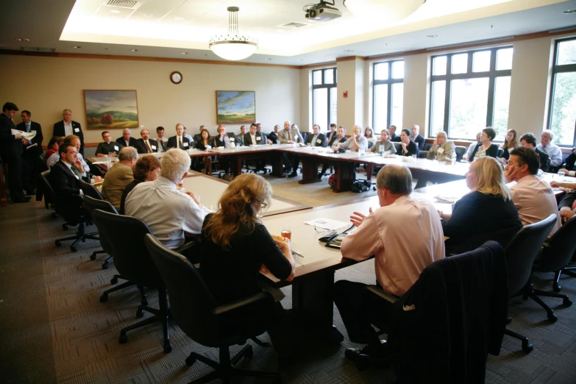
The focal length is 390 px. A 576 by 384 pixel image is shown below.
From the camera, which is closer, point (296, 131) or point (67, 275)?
point (67, 275)

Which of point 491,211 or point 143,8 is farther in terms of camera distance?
point 143,8

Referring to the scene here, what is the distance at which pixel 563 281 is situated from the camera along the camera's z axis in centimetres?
340

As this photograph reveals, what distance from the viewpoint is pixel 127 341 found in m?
2.60

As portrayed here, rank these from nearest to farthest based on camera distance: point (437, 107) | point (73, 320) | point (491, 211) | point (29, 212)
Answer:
point (491, 211) → point (73, 320) → point (29, 212) → point (437, 107)

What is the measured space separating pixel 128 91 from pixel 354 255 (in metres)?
9.10

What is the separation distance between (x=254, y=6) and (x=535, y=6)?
13.6 feet

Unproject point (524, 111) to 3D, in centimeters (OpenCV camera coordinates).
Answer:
(449, -153, 746)

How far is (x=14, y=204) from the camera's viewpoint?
6.58 metres

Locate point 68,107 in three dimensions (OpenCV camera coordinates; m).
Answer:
(-5.02, -1.95, 8.98)

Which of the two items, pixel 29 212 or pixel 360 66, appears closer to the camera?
pixel 29 212

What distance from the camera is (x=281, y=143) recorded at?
10312 mm

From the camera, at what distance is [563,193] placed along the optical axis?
12.9 ft

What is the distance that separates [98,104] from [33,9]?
4.64 metres

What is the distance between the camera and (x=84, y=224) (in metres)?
5.33

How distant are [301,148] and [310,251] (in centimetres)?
677

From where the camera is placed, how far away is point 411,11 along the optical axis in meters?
3.07

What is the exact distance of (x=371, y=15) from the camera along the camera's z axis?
312cm

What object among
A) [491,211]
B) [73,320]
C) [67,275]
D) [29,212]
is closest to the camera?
[491,211]

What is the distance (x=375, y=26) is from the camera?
7.98m

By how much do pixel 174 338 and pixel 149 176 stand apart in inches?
49.6

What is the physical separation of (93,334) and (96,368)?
428mm

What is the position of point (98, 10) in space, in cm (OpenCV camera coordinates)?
(-328, -314, 679)
